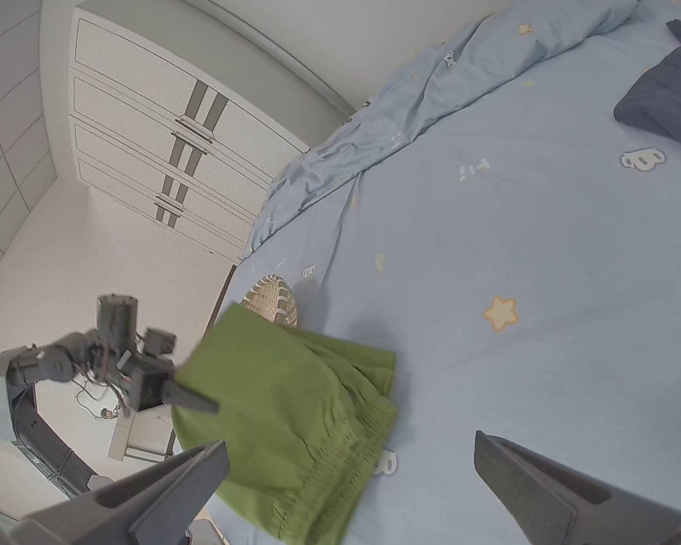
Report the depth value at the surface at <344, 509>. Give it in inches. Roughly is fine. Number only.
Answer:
8
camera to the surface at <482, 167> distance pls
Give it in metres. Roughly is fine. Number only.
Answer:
0.36
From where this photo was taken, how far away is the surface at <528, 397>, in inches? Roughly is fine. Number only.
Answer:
7
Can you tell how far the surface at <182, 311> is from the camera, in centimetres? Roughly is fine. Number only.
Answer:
284
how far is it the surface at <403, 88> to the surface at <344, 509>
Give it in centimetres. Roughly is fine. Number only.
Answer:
85
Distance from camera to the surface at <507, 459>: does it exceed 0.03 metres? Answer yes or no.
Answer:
yes
